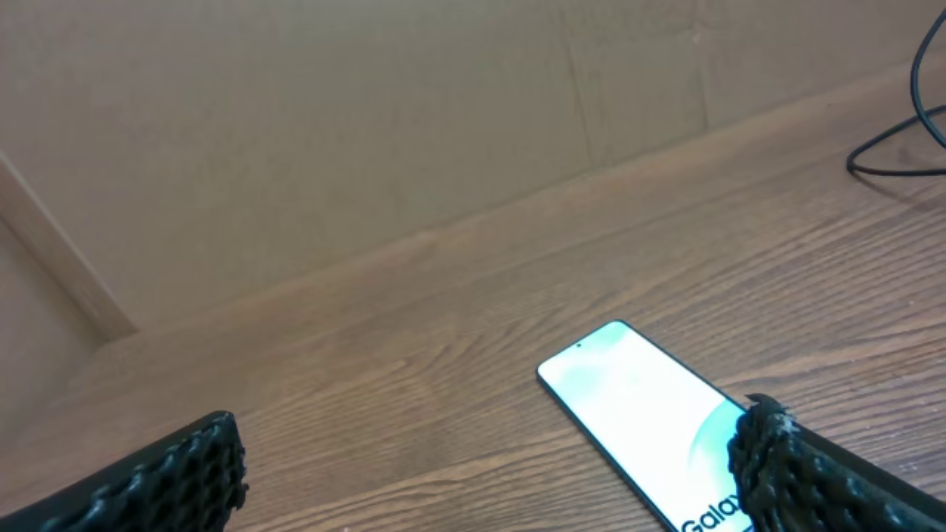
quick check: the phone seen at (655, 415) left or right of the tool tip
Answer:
right
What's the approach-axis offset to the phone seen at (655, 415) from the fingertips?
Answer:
5 inches
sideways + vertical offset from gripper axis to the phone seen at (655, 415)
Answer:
right 4 inches and down 5 inches
